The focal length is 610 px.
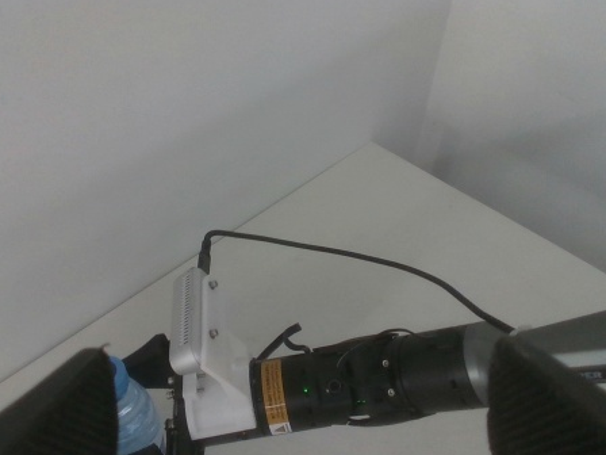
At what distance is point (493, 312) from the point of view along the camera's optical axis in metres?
0.71

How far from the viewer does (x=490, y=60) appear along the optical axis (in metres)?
0.91

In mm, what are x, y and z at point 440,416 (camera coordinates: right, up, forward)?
(138, -190, 618)

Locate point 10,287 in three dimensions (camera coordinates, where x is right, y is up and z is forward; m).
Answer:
(-0.275, -0.057, 0.571)

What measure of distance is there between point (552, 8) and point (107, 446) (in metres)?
0.85

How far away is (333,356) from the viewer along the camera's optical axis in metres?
0.44

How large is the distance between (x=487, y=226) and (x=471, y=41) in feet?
0.95

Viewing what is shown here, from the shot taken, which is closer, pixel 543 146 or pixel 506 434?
pixel 506 434

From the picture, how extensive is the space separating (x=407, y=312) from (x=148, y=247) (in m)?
0.31

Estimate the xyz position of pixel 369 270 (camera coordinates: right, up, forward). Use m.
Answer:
(0.082, -0.053, 0.754)

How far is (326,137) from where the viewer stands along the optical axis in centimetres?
84.4

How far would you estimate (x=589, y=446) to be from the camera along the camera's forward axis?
85 millimetres

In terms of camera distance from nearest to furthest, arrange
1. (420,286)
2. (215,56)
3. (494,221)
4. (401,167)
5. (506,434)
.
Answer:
(506,434)
(215,56)
(420,286)
(494,221)
(401,167)

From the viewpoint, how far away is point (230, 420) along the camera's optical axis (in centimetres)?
43.9

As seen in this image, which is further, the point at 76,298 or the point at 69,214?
the point at 76,298

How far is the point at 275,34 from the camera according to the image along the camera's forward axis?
0.65 m

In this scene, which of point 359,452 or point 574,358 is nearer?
point 574,358

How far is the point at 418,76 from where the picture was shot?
94.9cm

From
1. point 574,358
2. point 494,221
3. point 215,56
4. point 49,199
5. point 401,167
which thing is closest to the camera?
point 574,358

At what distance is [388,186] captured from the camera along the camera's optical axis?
87.0 cm

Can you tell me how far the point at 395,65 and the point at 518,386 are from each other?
819 mm

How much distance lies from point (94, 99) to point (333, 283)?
35.1 centimetres

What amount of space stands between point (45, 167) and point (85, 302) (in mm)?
191
